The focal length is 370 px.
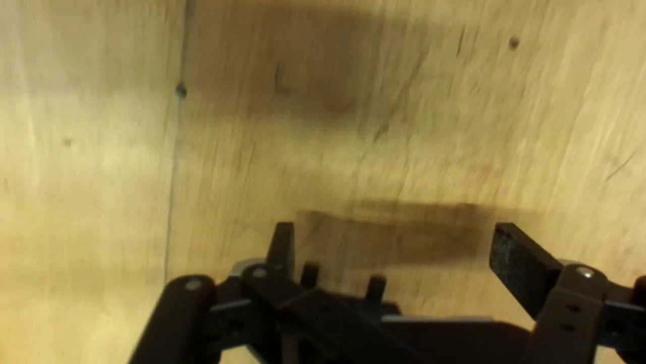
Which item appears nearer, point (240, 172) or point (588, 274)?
point (588, 274)

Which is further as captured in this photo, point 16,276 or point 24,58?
point 16,276

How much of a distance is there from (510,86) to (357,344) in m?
0.142

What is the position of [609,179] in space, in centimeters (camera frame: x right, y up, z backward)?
(14.2, 0.2, -18.4)

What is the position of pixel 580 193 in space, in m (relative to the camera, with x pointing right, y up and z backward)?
(0.128, -0.005, -0.185)

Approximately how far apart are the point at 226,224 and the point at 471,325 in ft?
0.392

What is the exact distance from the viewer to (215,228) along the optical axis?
0.582 feet

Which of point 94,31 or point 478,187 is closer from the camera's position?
point 94,31

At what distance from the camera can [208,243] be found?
179mm

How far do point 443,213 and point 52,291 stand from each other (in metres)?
0.196

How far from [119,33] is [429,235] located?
0.542ft

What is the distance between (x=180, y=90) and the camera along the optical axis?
159 millimetres

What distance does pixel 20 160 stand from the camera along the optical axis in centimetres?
16.3

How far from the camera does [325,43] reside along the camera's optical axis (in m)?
0.158

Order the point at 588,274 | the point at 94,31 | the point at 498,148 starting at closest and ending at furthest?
the point at 588,274, the point at 94,31, the point at 498,148

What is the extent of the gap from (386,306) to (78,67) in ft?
0.586

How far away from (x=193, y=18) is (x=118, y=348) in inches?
6.55

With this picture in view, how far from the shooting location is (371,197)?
7.00 inches

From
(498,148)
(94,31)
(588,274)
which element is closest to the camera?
(588,274)

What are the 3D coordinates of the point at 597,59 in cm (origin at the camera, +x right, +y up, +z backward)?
(12.4, 5.7, -16.8)

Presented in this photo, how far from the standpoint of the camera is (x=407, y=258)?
7.40 inches

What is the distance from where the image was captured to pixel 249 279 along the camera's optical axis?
0.111 m

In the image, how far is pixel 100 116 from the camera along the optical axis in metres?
0.160
